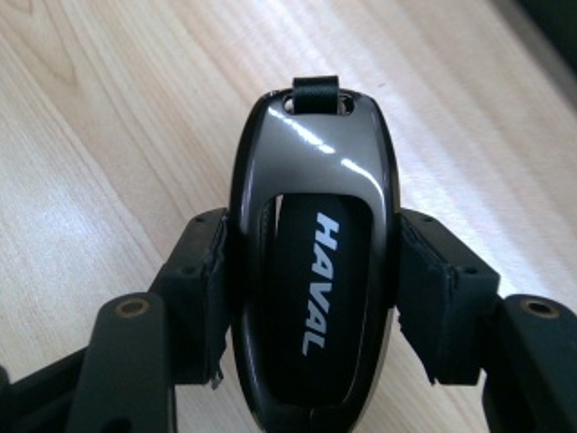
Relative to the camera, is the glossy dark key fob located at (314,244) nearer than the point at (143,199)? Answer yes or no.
yes
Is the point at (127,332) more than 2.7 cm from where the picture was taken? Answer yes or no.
yes
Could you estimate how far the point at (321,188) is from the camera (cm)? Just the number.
8.4
